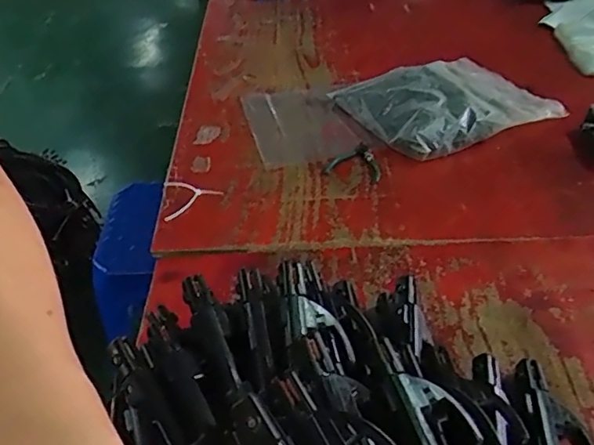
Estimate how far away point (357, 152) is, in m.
0.981
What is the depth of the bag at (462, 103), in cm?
111.6
